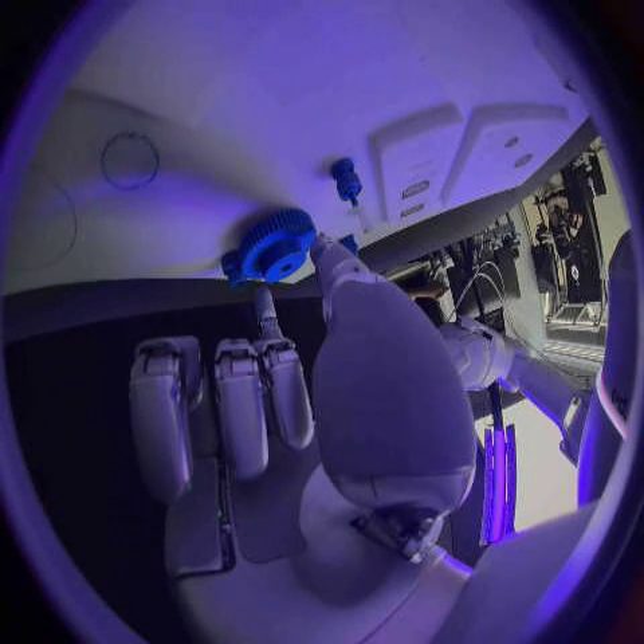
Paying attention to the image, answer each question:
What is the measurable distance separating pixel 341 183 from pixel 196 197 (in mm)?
79

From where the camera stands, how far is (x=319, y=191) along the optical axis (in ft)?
0.361

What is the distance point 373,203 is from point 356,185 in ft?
0.213

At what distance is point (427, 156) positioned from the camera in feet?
0.283

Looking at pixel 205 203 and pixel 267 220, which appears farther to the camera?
pixel 267 220

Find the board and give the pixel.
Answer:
(267, 95)

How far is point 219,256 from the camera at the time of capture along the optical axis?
0.137 m

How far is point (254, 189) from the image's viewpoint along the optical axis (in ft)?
0.287

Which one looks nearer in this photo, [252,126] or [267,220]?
[252,126]

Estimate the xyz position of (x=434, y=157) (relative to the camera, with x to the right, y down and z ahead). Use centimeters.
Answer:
(7.9, -8.9, 8.8)

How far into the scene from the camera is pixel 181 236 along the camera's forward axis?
0.091 metres

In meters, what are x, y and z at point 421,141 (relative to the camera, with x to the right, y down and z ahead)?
(0.061, -0.084, 0.074)

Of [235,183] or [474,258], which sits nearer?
[235,183]

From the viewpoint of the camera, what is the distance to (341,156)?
0.084m

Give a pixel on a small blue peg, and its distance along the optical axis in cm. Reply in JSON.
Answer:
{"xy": [348, 179], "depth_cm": 8.9}

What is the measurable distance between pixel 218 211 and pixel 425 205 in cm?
19.4

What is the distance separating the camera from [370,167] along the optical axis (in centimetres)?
9.8

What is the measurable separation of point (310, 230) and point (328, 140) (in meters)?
0.056

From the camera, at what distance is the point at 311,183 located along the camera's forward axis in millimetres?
100

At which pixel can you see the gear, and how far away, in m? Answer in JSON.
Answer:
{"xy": [274, 246], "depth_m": 0.120}
